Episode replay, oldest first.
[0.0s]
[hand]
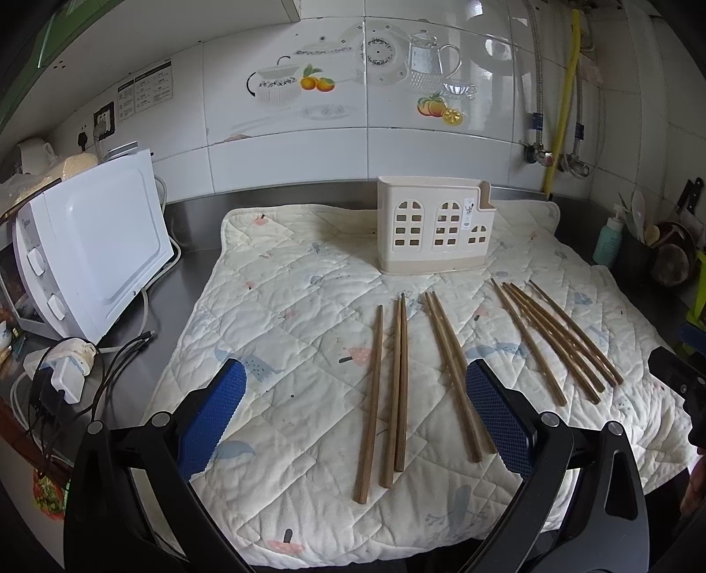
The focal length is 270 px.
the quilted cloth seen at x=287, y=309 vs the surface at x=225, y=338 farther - The quilted cloth seen at x=287, y=309.
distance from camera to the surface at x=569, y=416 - 18.9 cm.
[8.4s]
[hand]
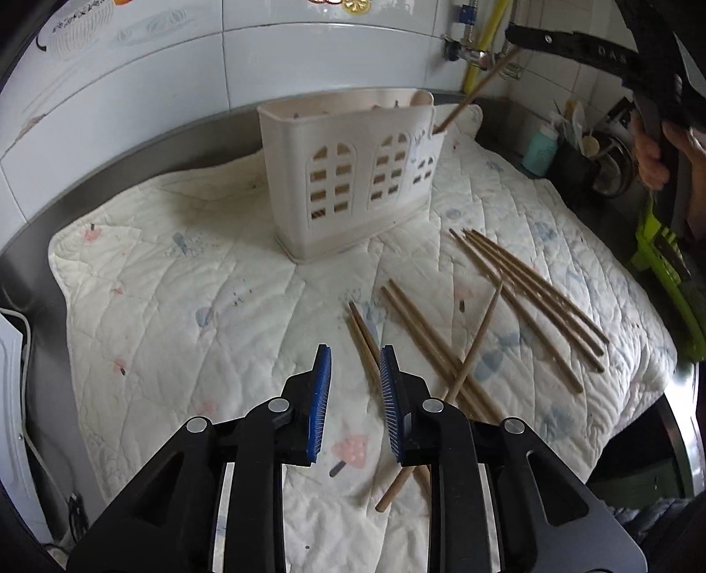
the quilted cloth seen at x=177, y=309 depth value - 21.8 cm.
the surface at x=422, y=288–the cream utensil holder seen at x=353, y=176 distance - 12.2 cm.
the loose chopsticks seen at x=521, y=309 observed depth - 24.5 cm.
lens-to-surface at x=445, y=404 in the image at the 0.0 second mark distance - 22.9 cm.
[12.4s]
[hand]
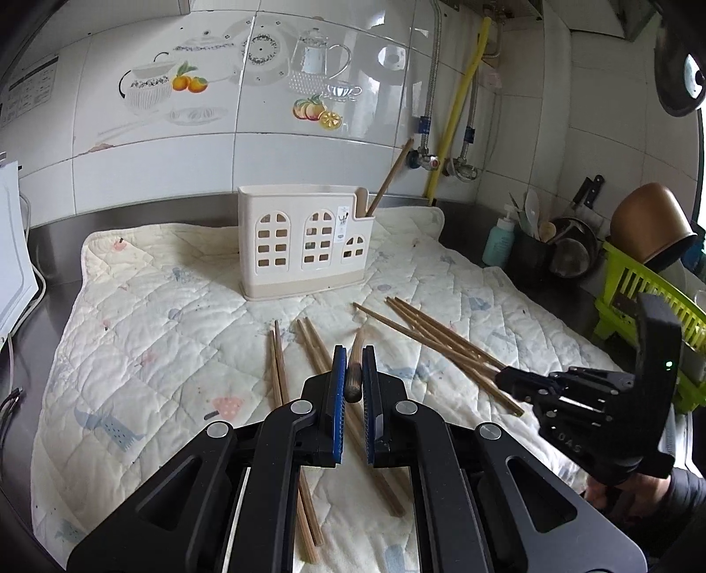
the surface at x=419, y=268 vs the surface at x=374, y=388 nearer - The surface at x=374, y=388.
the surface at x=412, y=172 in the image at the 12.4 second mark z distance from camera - 59.4 cm.
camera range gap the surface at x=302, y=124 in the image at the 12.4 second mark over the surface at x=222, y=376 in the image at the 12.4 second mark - 20.6 cm.
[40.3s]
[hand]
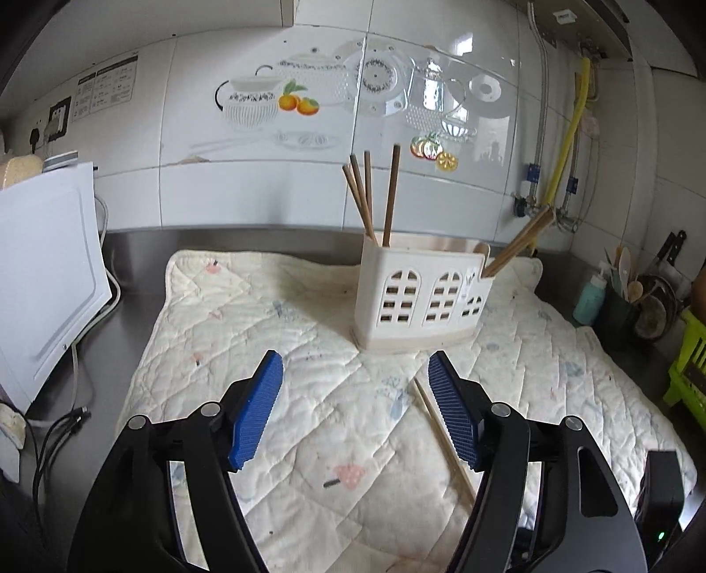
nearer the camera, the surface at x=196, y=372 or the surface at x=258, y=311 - The surface at x=196, y=372.
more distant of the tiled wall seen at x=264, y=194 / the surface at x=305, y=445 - The tiled wall seen at x=264, y=194.
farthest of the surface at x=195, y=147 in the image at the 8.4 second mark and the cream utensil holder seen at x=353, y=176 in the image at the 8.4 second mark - The surface at x=195, y=147 in the image at the 8.4 second mark.
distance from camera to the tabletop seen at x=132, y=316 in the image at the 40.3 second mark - 34.1 cm.
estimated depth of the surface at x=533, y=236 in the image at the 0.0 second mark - 55.6 cm.
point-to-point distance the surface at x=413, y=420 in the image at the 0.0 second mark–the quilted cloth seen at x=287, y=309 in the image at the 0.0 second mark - 21.6 cm.
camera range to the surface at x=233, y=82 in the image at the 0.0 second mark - 38.6 cm.
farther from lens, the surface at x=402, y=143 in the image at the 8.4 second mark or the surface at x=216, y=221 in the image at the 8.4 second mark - The surface at x=216, y=221 in the image at the 8.4 second mark.
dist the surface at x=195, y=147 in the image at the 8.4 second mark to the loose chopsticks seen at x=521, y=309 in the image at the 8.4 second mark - 40.8 cm.
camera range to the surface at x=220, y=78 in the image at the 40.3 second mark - 30.0 cm.
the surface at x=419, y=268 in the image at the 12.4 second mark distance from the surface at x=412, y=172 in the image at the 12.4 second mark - 24.6 cm.
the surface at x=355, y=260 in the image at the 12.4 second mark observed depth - 41.3 cm.
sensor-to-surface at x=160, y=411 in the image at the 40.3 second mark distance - 20.3 cm.
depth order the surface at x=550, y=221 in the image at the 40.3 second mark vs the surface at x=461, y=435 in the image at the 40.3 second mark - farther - The surface at x=550, y=221 in the image at the 40.3 second mark.
